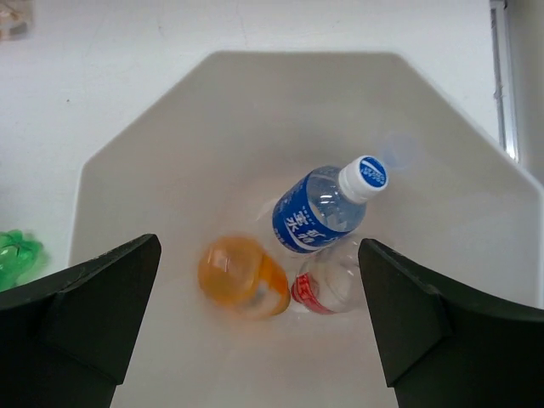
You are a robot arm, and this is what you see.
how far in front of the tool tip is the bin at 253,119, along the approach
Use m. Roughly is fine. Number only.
0.10
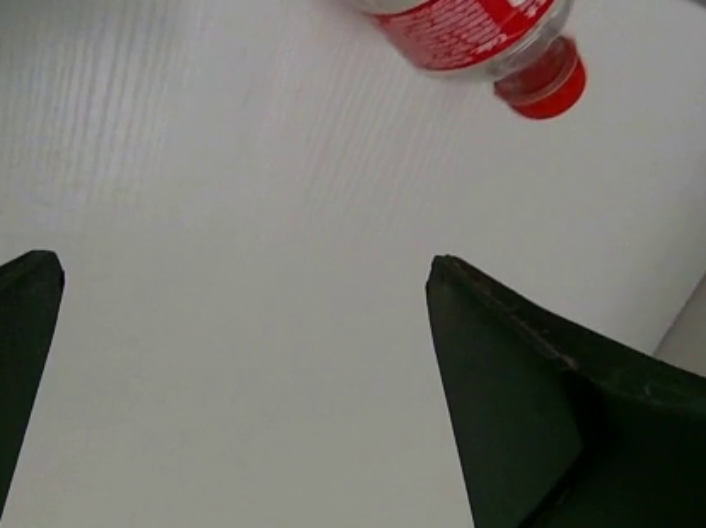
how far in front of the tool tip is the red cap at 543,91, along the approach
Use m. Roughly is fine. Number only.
0.10
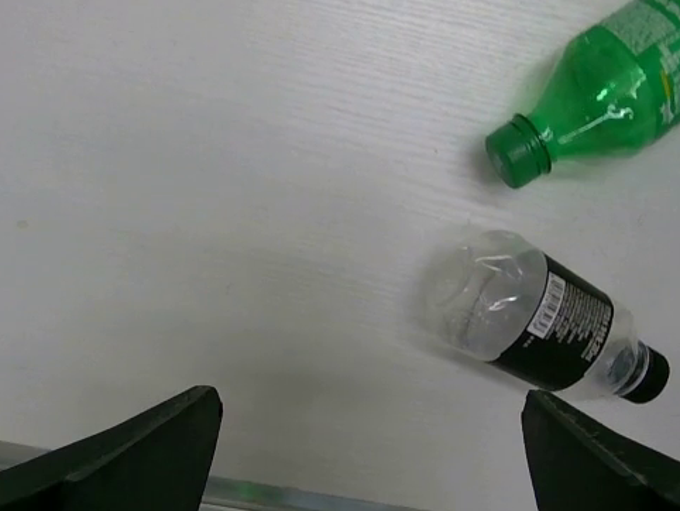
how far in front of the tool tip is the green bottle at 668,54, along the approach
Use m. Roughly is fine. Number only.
0.16
